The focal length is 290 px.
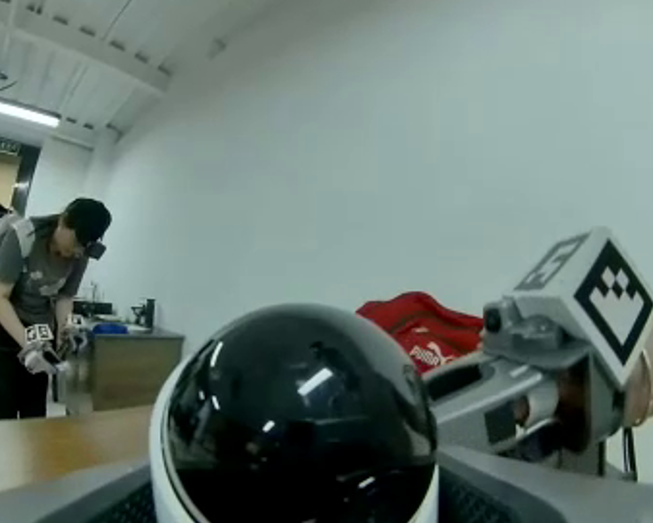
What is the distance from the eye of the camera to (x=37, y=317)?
95.0 cm

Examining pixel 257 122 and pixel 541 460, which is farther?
pixel 257 122

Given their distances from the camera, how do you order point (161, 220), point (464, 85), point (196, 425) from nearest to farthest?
point (196, 425), point (464, 85), point (161, 220)

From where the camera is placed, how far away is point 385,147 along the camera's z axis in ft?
3.379

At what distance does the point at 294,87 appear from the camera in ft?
4.439

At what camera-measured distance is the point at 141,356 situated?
1.197 m

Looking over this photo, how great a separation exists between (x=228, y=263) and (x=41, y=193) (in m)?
3.151

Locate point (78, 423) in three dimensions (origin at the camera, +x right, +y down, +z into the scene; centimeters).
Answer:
(-37.0, 23.1, 29.9)

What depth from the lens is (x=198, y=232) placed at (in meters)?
1.525

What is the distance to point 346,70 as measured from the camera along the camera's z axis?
47.44 inches

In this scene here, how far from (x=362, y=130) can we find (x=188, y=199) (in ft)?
3.639

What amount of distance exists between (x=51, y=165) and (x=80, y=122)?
623mm

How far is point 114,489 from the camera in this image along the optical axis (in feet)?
0.217

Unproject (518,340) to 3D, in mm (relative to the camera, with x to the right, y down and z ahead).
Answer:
(112, 42, 152)

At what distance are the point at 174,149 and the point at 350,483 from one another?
7.520 feet

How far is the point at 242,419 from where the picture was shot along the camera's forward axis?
0.078m

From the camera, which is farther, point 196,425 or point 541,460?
point 541,460

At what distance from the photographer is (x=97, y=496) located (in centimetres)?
6.3

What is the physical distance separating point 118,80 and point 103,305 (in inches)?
85.70

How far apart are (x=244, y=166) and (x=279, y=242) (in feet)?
1.655

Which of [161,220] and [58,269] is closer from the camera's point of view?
[58,269]

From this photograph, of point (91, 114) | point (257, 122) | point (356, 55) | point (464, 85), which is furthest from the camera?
point (91, 114)

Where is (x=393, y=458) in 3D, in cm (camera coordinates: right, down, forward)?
(2.3, 6.3, 8.1)
